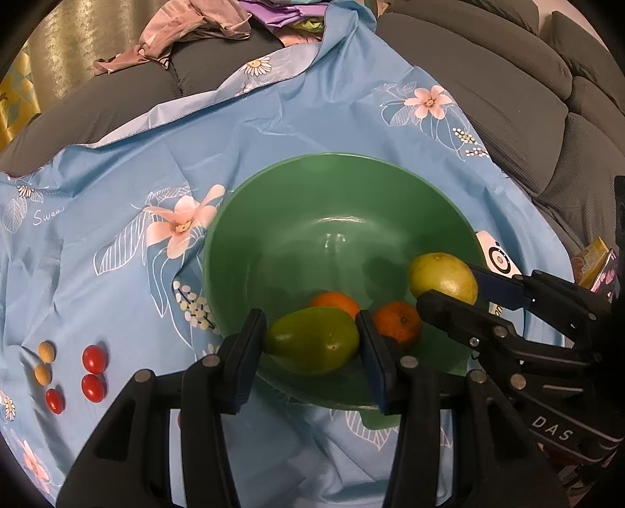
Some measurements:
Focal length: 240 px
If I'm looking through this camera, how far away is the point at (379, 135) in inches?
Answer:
16.1 inches
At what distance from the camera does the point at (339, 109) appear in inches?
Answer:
18.3 inches
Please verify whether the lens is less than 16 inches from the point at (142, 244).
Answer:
Yes
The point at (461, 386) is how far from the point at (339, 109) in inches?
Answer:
21.7 inches
